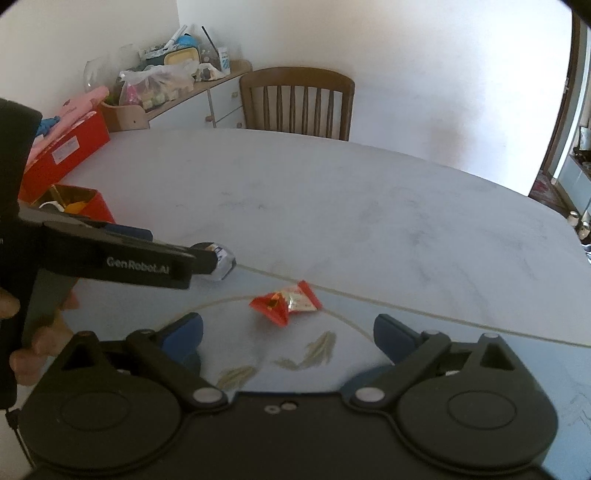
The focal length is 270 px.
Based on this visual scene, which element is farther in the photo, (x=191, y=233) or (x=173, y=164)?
(x=173, y=164)

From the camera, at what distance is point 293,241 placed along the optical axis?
28.6 cm

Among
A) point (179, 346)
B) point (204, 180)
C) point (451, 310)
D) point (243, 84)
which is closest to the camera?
point (179, 346)

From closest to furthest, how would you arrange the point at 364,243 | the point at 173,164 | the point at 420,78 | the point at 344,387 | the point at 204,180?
the point at 344,387
the point at 364,243
the point at 204,180
the point at 173,164
the point at 420,78

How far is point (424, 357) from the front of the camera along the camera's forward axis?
0.071 meters

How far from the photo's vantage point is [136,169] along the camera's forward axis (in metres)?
0.430

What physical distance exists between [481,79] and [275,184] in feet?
3.050

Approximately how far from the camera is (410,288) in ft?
0.783

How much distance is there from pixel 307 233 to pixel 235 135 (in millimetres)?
300

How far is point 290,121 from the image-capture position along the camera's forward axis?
3.364 feet

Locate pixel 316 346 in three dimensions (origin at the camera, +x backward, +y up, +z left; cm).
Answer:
(-20.7, -7.5, -2.1)

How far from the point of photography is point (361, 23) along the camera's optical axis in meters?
0.691

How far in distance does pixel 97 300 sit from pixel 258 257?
7.32 inches

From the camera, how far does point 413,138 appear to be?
944 millimetres

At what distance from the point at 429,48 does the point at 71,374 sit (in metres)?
1.108

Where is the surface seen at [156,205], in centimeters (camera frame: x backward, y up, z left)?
(-34.7, 6.4, 18.6)

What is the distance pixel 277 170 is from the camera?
1.258 ft

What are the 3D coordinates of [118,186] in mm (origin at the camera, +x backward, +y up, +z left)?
(-398, 113, 296)

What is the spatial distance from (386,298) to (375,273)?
29mm

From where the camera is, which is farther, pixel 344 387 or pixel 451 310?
pixel 451 310

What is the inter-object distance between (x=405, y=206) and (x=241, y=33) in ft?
3.412

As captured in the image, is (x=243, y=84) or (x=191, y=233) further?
(x=243, y=84)

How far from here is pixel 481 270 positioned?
9.66 inches
